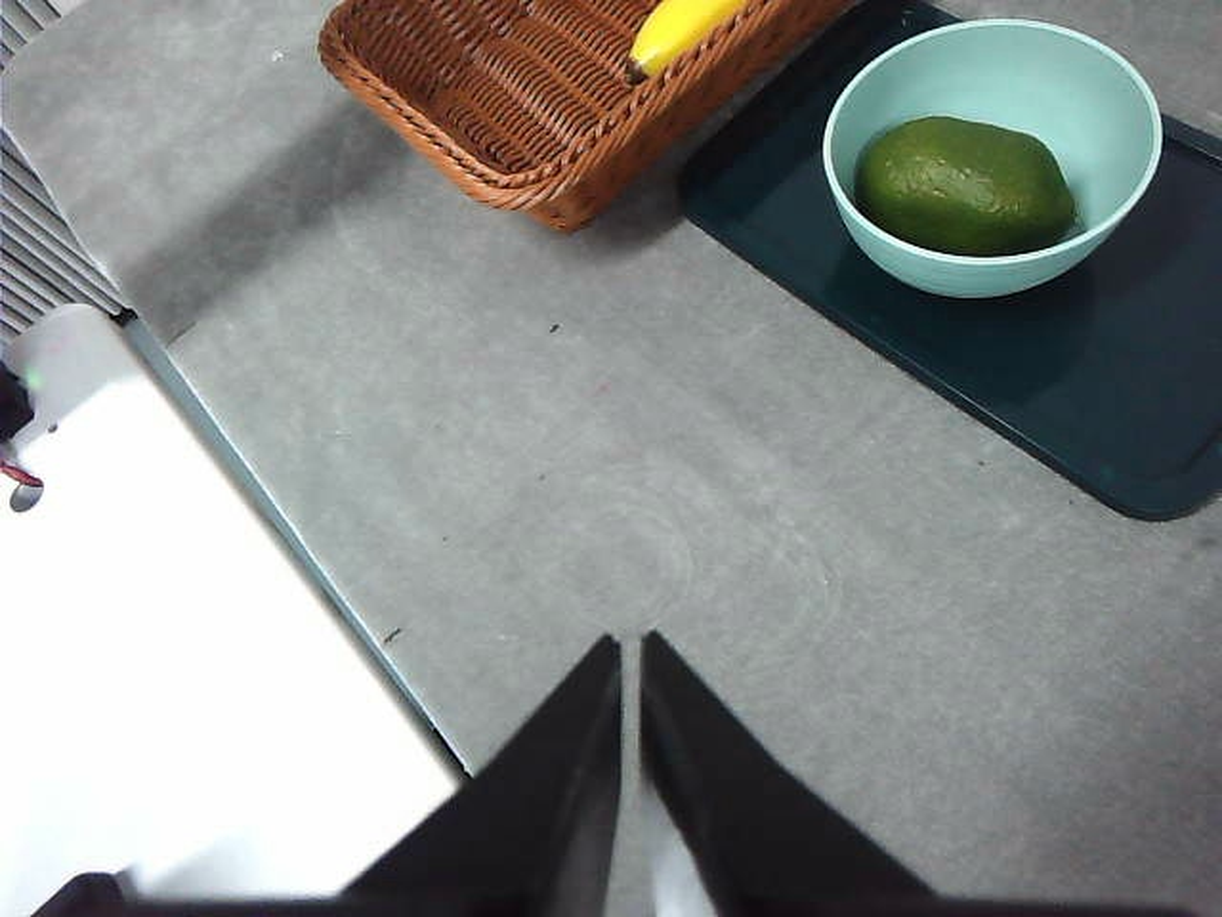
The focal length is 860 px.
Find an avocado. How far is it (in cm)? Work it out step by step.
Position in the image: (965, 186)
Edge pixels: (856, 170), (1076, 206)
Apparent span = sqrt((1076 - 856)^2 + (206 - 170)^2) = 223 px
Real span: about 8.4 cm
Distance from the camera = focal length * real span / apparent span = 860 * 8.4 / 223 = 32.4 cm
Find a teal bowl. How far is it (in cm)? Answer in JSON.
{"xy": [993, 268], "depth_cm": 31.1}
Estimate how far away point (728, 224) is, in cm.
40.9
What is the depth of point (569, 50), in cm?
47.6
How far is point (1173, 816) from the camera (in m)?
0.276
